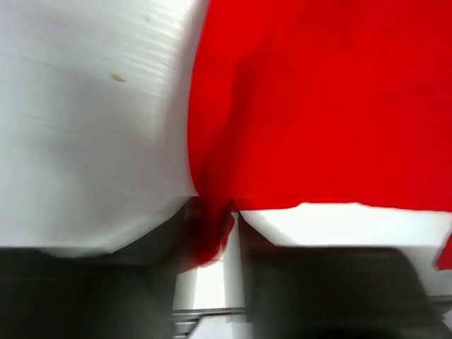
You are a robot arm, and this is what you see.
State the distance between the gripper fingertips and the cloth located at column 320, row 99. Reply in plain English.
Answer: Distance from the fingertips to the cloth located at column 320, row 99: 3.7 inches.
